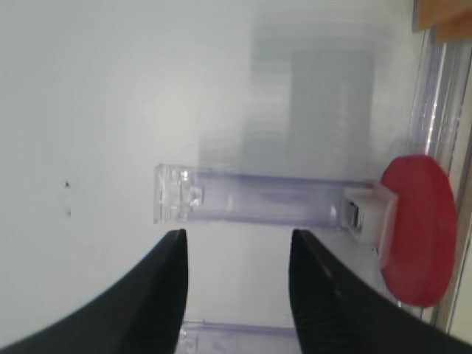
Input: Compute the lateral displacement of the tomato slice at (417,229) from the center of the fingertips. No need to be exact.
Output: 3 inches right
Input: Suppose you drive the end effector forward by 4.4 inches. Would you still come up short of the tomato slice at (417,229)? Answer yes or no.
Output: no
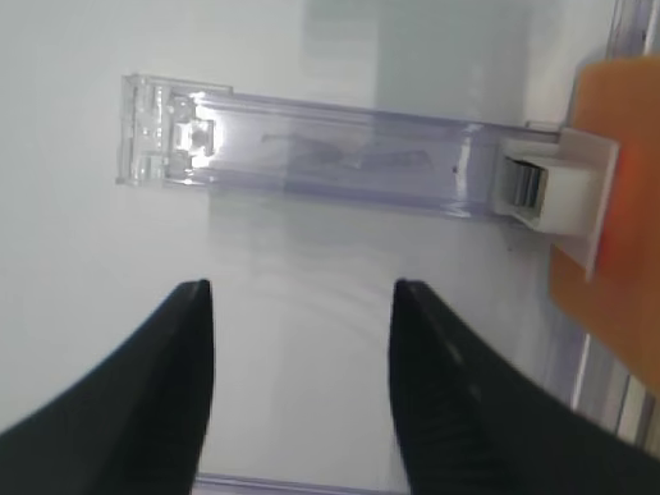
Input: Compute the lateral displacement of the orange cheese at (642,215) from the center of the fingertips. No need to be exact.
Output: 3 inches right
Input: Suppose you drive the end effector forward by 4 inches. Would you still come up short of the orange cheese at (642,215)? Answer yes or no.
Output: no
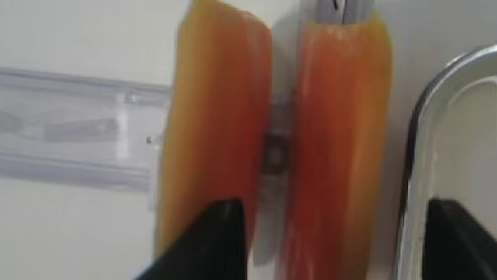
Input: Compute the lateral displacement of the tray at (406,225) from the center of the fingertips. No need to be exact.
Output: 1 inch right
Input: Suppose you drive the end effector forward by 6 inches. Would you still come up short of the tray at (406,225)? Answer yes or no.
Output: no
